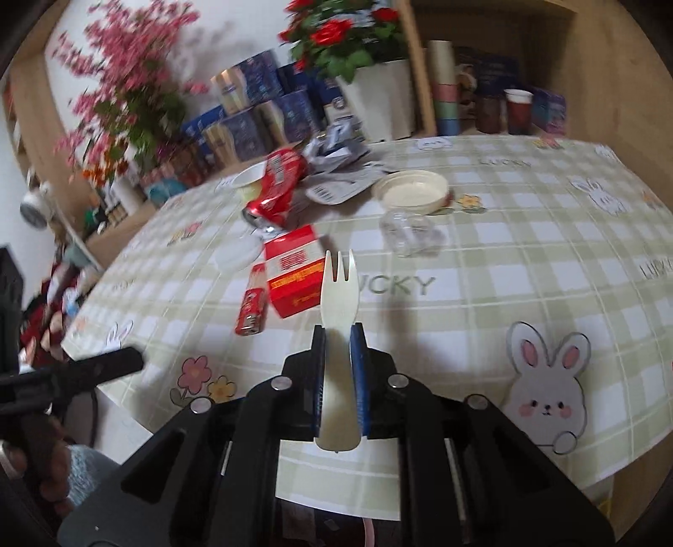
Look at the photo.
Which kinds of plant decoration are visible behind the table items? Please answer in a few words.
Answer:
Pink blossoms and red flowers
Need depth of the shallow white lid at pixel (412, 191) from the camera. In m, please. Round it.
Answer:
0.31
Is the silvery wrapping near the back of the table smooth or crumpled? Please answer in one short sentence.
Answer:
The silvery wrapping is crumpled.
Which one is closer to the lens, point (414, 370) or point (210, 415), in this image?
Answer:
point (210, 415)
What distance is the small red tube at pixel (253, 309) from the camera at? In m, please. Round it.
Answer:
0.22
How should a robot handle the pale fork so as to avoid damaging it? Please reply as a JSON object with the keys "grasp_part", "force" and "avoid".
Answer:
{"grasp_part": "handle", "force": "gentle", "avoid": "bending the tines"}
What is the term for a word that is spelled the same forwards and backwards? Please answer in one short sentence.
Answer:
Such a word is called a palindrome.
